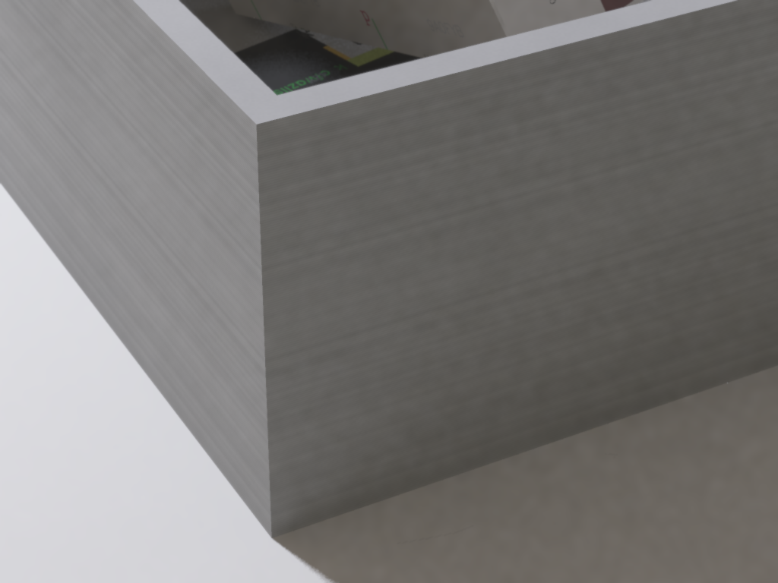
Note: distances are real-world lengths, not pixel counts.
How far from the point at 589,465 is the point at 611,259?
0.057 metres

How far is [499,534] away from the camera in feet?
1.833

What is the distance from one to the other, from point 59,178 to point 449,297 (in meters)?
0.150

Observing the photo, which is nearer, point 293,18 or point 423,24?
point 423,24

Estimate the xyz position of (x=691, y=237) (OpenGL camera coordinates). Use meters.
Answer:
(0.079, 0.014, -0.577)

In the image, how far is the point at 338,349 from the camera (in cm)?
53.6

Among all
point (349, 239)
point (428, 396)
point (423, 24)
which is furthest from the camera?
point (423, 24)

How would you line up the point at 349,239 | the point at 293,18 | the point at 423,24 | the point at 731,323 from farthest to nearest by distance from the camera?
the point at 293,18 → the point at 423,24 → the point at 731,323 → the point at 349,239

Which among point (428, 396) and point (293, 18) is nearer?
point (428, 396)

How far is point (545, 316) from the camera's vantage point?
1.855 ft

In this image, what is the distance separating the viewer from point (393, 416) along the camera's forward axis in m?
0.557

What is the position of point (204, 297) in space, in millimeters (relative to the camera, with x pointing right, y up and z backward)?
(-46, -1, -554)

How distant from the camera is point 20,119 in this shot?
2.168 ft

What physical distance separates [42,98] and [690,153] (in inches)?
7.58

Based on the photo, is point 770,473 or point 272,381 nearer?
point 272,381

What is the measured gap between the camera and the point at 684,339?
0.595 metres

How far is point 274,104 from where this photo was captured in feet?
1.635

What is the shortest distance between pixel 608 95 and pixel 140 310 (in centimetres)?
14.9

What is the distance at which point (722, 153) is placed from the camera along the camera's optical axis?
56.7cm

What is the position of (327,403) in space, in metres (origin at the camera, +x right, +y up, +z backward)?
(-0.015, -0.028, -0.544)

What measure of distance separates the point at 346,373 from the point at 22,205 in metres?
0.183

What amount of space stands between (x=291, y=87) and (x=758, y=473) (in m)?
0.228

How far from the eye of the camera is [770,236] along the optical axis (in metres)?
0.592
